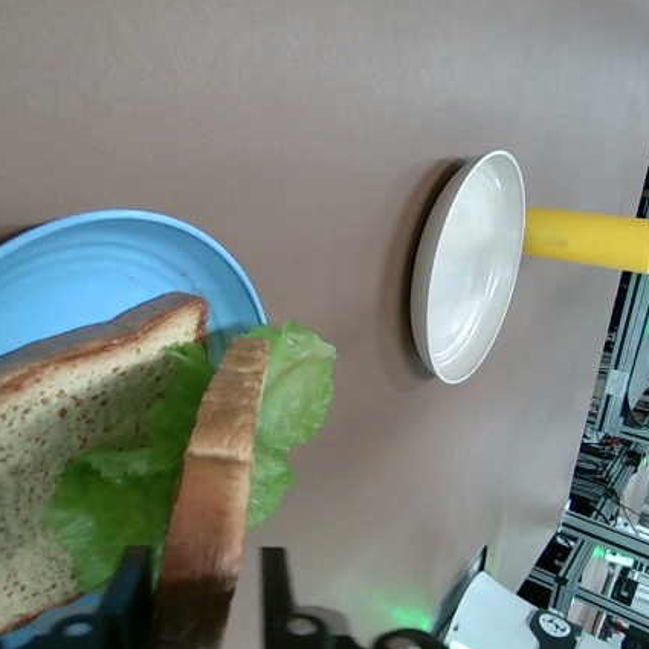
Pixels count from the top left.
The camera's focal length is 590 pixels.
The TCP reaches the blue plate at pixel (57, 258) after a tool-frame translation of 61 mm to the left, 94 mm up and 71 mm forward.
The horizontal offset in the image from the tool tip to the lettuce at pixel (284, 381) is 29 mm to the right.
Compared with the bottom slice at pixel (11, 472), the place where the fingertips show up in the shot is lower.
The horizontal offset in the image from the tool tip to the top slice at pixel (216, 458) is 3 mm to the right.
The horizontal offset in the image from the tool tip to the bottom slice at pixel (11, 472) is 76 mm to the left.
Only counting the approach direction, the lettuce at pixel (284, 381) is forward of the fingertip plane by 110 mm.
